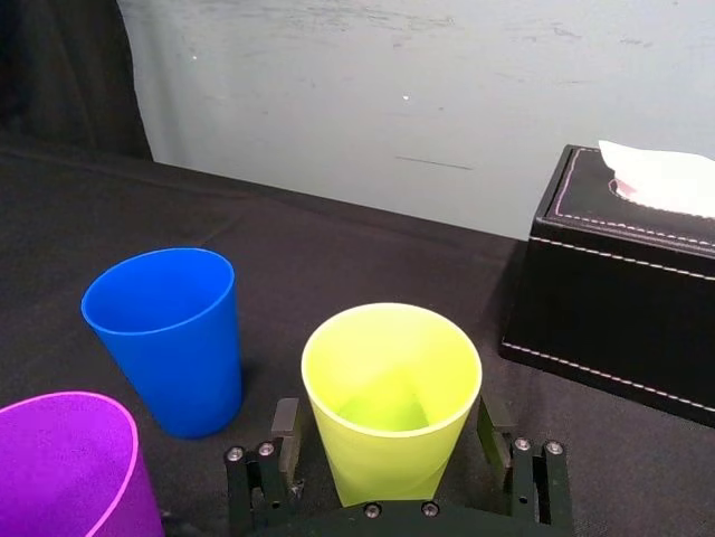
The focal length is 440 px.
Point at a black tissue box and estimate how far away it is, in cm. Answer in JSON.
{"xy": [626, 291], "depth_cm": 21.1}
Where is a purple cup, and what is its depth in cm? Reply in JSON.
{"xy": [67, 463], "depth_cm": 15.5}
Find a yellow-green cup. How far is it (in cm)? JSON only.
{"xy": [391, 404], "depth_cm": 18.9}
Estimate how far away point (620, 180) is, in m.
0.24
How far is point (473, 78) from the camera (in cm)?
56.8
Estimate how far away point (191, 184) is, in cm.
48.3
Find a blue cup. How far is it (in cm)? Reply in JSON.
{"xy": [169, 337], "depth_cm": 17.2}
